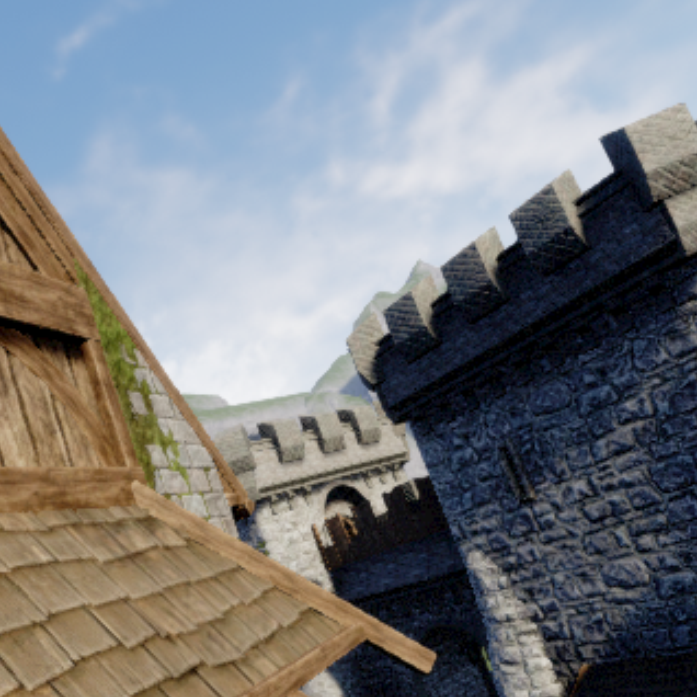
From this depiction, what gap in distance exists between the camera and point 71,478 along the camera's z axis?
3571 millimetres

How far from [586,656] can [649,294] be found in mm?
9855

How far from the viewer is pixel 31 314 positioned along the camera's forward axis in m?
3.92

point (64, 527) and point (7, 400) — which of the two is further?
point (7, 400)

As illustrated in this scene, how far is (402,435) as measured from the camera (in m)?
36.8

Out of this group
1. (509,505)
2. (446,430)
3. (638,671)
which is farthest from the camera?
(446,430)

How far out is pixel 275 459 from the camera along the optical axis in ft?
103

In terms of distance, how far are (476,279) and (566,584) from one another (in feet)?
28.9

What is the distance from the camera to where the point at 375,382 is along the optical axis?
2329cm

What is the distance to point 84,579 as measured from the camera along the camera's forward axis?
2.96 meters

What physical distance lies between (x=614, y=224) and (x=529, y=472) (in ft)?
22.7

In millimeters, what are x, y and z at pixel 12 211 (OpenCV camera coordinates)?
(-2087, -821, 4308)

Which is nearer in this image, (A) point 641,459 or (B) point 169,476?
(B) point 169,476

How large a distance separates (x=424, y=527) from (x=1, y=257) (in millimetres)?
24180

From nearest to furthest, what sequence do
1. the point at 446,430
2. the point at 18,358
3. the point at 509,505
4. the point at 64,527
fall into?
the point at 64,527 < the point at 18,358 < the point at 509,505 < the point at 446,430

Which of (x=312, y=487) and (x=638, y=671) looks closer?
(x=638, y=671)

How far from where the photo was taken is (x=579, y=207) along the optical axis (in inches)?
727

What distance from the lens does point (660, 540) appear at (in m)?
17.7

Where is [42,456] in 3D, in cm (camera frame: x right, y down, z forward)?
(-165, 59, 359)

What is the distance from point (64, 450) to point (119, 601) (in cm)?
113

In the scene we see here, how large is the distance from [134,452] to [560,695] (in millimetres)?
19518

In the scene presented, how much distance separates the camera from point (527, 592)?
67.1ft

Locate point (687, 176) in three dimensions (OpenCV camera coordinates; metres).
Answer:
(7.23, -3.53, 16.75)
